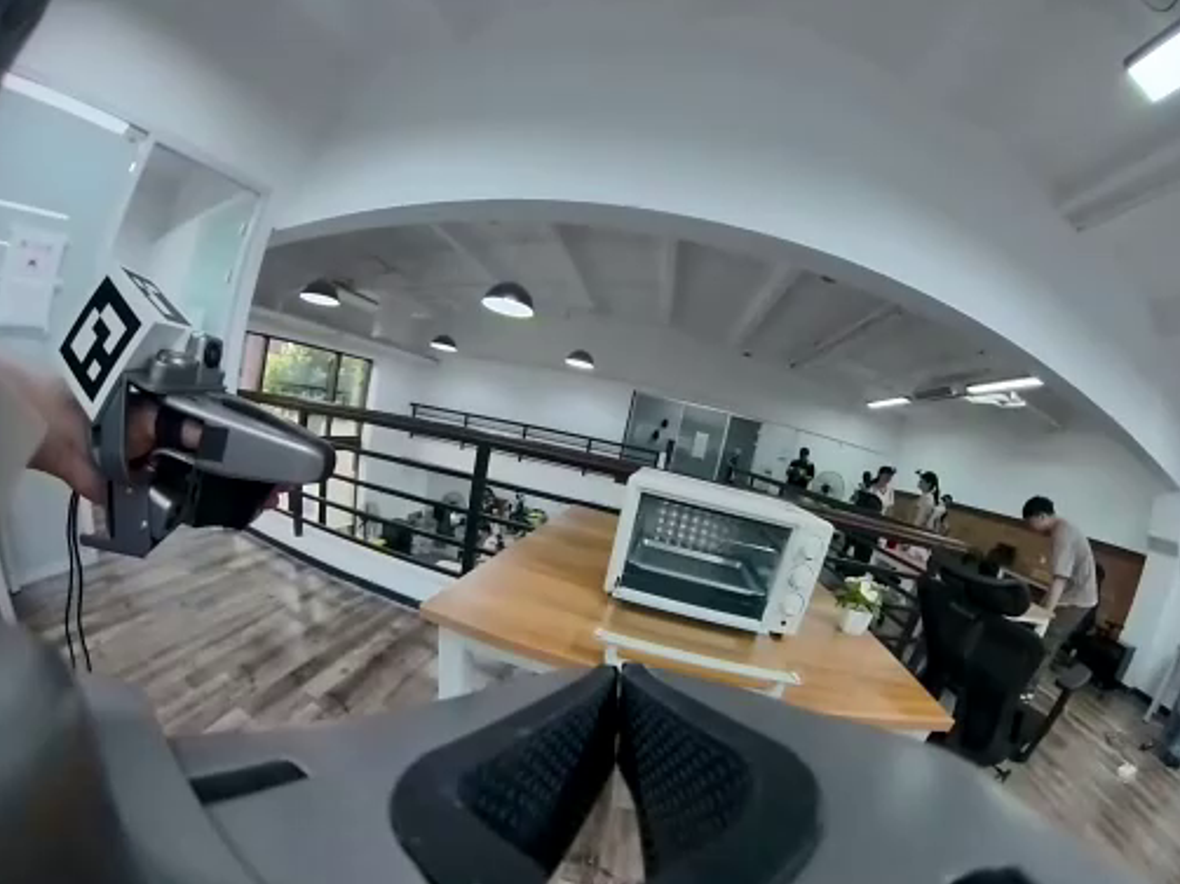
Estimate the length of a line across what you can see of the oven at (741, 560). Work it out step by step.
Physical span ≈ 42.7 cm
Opposite edges: (617, 530), (818, 580)
Span in the image = √((818 - 617)² + (580 - 530)²) = 207 px
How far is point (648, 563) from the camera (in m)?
0.773
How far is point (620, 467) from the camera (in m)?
1.594
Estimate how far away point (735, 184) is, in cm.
132.8
